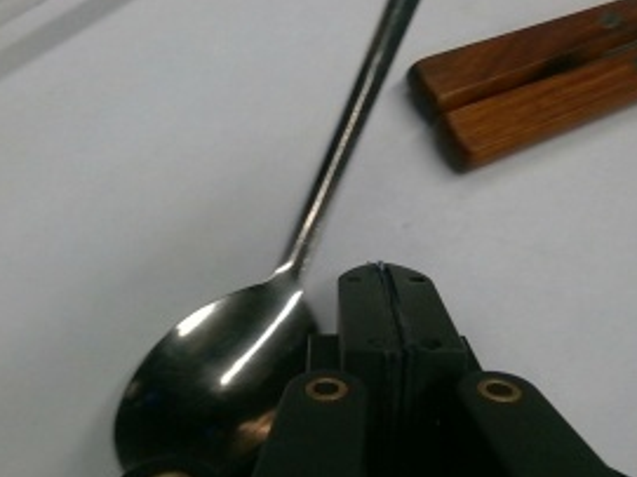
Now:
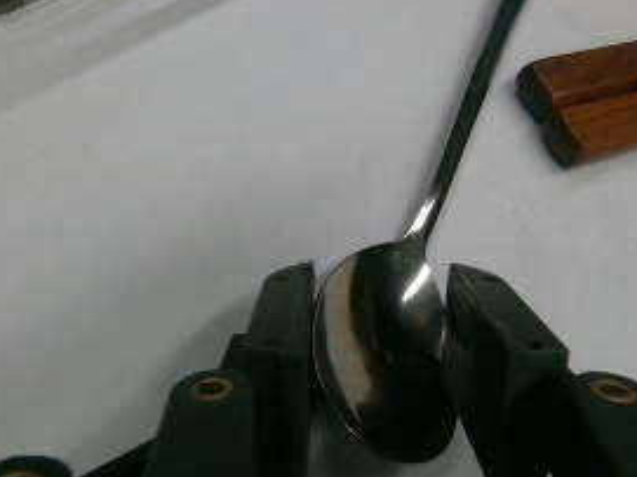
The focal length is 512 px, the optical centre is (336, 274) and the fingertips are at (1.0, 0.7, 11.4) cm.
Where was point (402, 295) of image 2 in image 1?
[268, 332]
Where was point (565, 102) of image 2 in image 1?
[453, 103]
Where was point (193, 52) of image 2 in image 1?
[58, 84]
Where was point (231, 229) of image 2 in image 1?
[99, 277]
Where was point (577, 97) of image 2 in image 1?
[466, 96]
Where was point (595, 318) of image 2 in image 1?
[490, 337]
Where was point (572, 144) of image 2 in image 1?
[461, 149]
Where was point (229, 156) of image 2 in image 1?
[95, 197]
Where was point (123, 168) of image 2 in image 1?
out of view
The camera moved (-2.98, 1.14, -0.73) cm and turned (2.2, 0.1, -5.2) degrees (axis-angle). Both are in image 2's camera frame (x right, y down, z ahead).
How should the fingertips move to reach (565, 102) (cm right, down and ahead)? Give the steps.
In image 1: (453, 103)
Lens distortion: small
Corrected for the turn = (453, 103) rotated by (-2.2, -0.1, 5.2) degrees = (465, 136)
Parallax in x = 465 - 565 = -100 px
Pixels from centre = 465 - 336 = 129 px
Depth = (focal length · move right - pixels from centre · move ahead) / parallax = (512 · (-2.98) - 129 · (-0.73)) / (-100) = (-1525.76 - (-94.17)) / (-100) = -1431.59 / (-100) = 14.3 cm
Right of the camera = (x - centre x) · depth / focal length = (565 - 336) · 14.3 / 512 = 6.4 cm
Down from the camera = (y - centre y) · depth / focal length = (102 - 274) · 14.3 / 512 = -4.8 cm
From the fingertips = (right, down, depth) - fingertips = (6.4, -4.8, 14.3) - (1.0, 0.7, 11.4) = (5.4, -5.5, 2.9) cm
If I closed now, would that point be between the fingertips? no
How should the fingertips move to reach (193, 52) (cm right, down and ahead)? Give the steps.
In image 1: (58, 84)
Lens distortion: small
Corrected for the turn = (58, 84) rotated by (-2.2, -0.1, 5.2) degrees = (78, 82)
Parallax in x = 78 - 193 = -115 px
Pixels from centre = 78 - 336 = -258 px
Depth = (focal length · move right - pixels from centre · move ahead) / parallax = (512 · (-2.98) - (-258) · (-0.73)) / (-115) = (-1525.76 - 188.34) / (-115) = -1714.1 / (-115) = 14.9 cm
Right of the camera = (x - centre x) · depth / focal length = (193 - 336) · 14.9 / 512 = -4.2 cm
Down from the camera = (y - centre y) · depth / focal length = (52 - 274) · 14.9 / 512 = -6.5 cm
From the fingertips = (right, down, depth) - fingertips = (-4.2, -6.5, 14.9) - (1.0, 0.7, 11.4) = (-5.2, -7.2, 3.5) cm
If I closed now, would that point be between the fingertips? no
